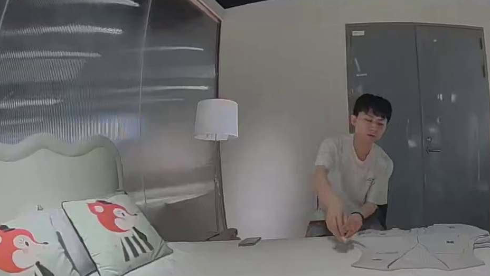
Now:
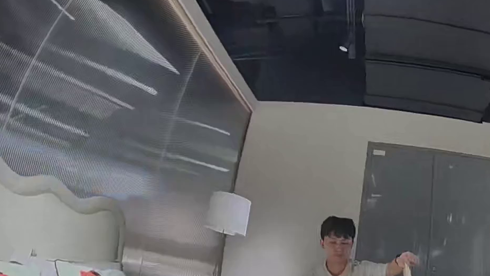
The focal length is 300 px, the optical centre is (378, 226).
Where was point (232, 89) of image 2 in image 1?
[196, 4]
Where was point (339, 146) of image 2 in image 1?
[316, 34]
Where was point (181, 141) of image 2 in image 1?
[156, 64]
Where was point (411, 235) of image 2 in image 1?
[402, 109]
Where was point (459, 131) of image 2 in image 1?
[438, 3]
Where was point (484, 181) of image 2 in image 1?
[470, 50]
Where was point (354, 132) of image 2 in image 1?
[329, 17]
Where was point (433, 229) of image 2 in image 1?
[423, 101]
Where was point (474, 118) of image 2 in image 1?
out of view
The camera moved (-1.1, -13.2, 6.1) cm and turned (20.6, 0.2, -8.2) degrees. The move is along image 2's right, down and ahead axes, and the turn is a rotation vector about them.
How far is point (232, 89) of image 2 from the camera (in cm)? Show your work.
In image 1: (196, 4)
Lens distortion: too large to triangulate
Depth ≈ 260.3 cm
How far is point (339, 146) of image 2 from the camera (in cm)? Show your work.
In image 1: (316, 34)
Lens distortion: too large to triangulate
Depth ≈ 308.3 cm
